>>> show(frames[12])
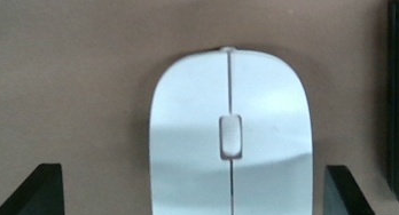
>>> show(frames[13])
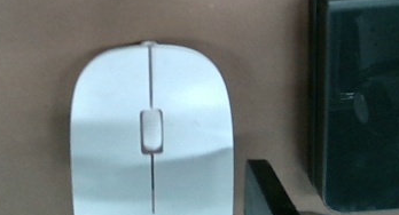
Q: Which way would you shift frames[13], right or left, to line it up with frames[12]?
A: right
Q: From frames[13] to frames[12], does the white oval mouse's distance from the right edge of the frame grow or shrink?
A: shrink
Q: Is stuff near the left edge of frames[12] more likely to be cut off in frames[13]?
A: yes
